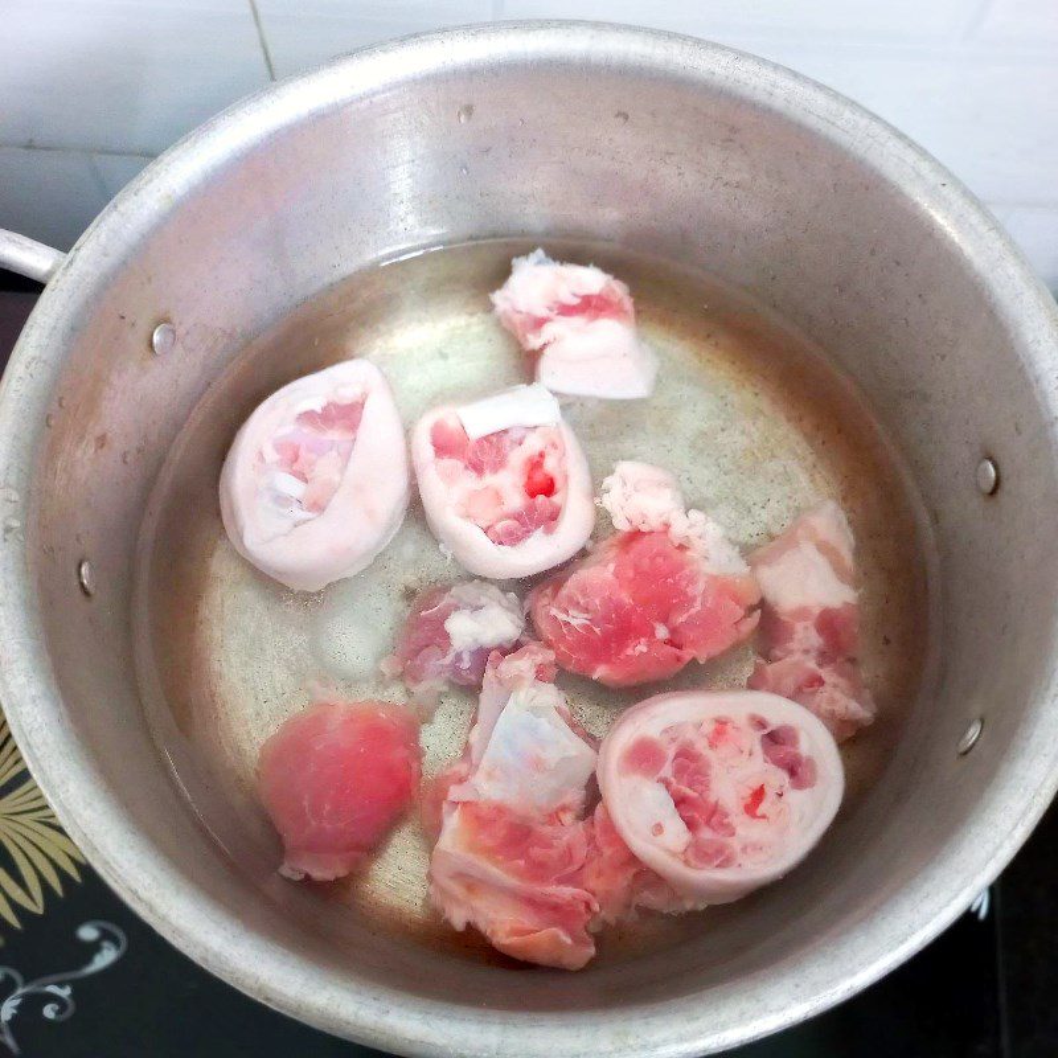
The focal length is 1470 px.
Query: The raw pork piece near (517, 819) is how far from the camera?
Result: 42.2 cm
Query: Looking at this photo, what's the depth of the point at (93, 292)?
Result: 38.8 cm
Query: The point at (336, 753) — depth?
Result: 43.8 cm
Query: I want to know how far the point at (339, 81) is from the camera.
Result: 41.1 cm
